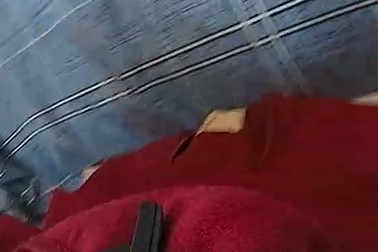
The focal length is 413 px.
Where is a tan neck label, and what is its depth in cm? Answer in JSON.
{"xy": [226, 120], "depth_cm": 30.6}
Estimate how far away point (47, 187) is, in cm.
52.2
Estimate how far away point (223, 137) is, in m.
0.298
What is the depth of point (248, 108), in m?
0.303
